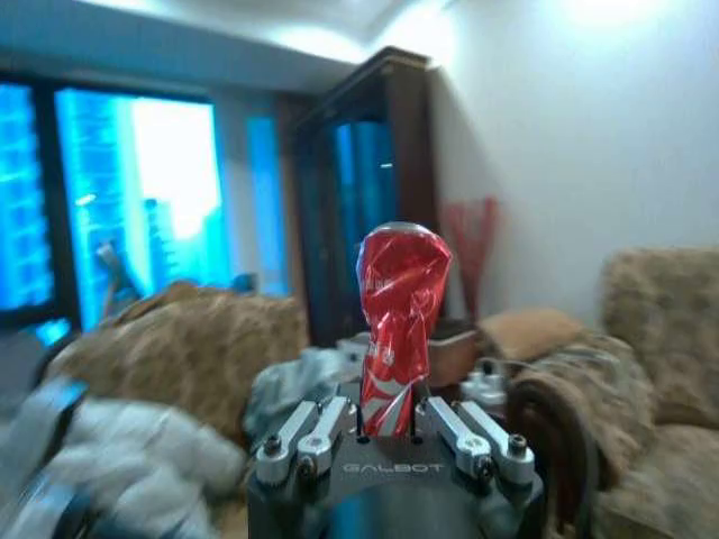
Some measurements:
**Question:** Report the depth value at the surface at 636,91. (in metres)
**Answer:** 1.72

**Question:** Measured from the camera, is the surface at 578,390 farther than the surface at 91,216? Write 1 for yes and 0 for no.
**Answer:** 0

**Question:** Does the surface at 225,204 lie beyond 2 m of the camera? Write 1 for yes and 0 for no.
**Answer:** 1

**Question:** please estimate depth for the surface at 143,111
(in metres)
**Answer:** 3.29

